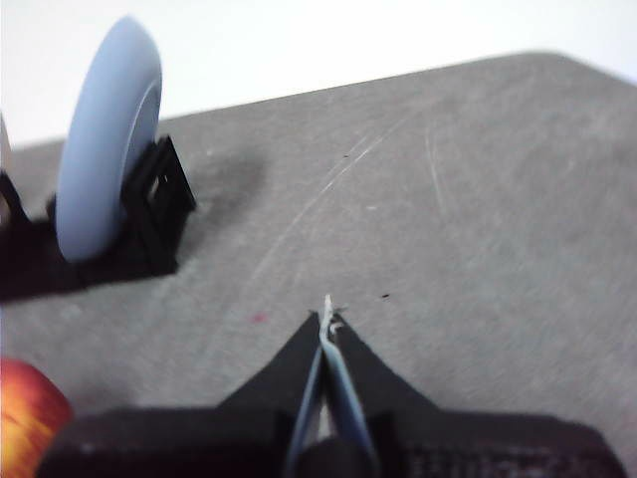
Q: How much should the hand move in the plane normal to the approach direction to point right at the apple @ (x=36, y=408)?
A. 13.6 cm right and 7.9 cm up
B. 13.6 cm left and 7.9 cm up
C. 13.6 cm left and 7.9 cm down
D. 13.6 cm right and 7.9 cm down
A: C.
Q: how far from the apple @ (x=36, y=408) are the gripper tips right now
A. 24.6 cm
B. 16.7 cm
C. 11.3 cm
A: B.
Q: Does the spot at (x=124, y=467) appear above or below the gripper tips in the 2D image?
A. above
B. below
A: B.
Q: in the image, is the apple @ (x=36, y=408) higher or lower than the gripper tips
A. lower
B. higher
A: A.
